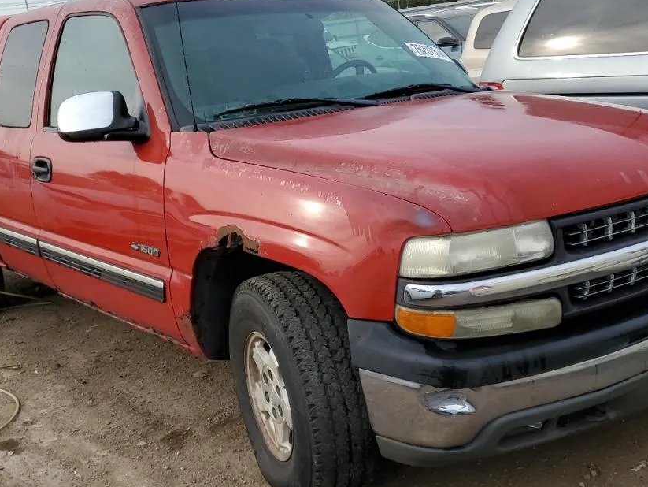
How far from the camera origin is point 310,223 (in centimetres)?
252

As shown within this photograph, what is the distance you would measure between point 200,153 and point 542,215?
1279 mm

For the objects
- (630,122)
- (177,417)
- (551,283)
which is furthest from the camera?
(177,417)

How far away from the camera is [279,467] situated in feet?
9.72

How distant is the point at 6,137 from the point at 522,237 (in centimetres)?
300

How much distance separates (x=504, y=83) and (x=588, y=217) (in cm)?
357

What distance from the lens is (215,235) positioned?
9.60 ft

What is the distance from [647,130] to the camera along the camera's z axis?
2.88 meters

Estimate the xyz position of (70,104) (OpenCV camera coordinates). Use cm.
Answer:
(-95, -52, 315)

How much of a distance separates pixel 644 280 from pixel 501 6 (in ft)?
22.0

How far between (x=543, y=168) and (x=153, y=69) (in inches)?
63.9

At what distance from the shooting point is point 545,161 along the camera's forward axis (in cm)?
249

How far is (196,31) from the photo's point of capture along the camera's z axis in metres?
3.45

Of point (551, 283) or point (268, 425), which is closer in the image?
point (551, 283)

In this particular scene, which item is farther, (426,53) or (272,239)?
(426,53)

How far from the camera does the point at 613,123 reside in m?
2.91

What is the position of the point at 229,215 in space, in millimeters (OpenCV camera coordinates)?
(-320, -94, 2854)

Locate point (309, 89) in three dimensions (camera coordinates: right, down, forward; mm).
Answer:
(-58, -620, 3414)

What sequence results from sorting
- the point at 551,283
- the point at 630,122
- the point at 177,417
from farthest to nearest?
1. the point at 177,417
2. the point at 630,122
3. the point at 551,283

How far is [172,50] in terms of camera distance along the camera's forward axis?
3364 millimetres

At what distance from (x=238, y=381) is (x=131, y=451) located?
769mm

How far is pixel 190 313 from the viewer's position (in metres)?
3.20

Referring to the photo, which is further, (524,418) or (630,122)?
(630,122)
